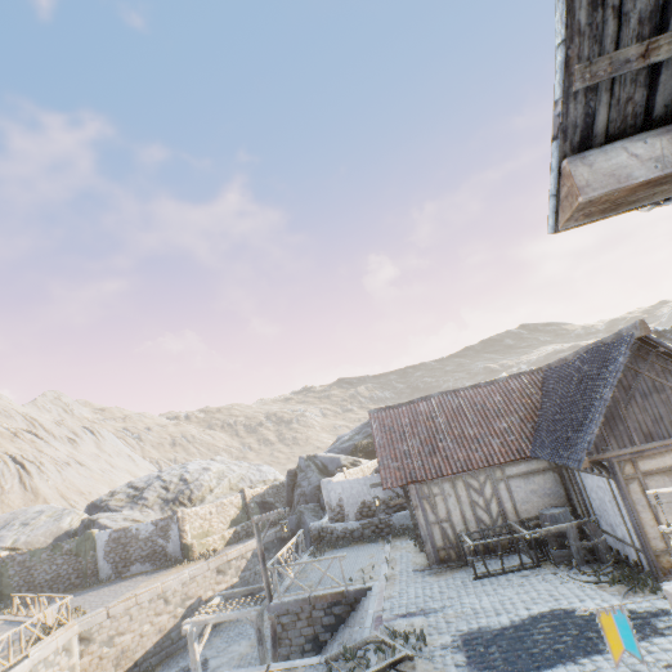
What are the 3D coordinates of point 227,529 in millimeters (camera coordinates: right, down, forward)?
(-8071, 14229, 29633)

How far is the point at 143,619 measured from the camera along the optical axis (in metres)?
20.1

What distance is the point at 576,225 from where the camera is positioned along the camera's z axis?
248 centimetres

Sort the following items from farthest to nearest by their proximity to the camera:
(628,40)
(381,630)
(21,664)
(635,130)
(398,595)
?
(21,664), (398,595), (381,630), (635,130), (628,40)

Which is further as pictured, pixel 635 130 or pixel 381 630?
pixel 381 630

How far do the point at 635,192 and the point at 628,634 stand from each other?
14.7 feet

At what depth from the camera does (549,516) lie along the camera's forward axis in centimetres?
1381

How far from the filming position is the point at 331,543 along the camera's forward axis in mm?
21406

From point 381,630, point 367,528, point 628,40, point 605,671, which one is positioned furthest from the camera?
point 367,528

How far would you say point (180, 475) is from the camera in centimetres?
3793

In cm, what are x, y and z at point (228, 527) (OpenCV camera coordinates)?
(-802, 1411, 2979)

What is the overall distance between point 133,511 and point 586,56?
37.7 meters

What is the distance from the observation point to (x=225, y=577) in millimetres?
24603

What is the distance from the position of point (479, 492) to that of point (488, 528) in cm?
119

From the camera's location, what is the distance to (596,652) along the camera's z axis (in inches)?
326

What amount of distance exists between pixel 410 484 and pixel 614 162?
14899 mm

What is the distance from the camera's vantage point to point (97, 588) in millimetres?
23946

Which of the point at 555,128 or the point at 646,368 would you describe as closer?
the point at 555,128

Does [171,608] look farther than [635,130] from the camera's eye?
Yes

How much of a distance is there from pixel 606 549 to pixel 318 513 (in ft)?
67.5

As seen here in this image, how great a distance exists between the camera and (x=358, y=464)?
32.6 m

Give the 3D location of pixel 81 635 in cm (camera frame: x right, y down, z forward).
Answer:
(-1150, 1350, 1779)

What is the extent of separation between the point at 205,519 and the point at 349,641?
19570mm
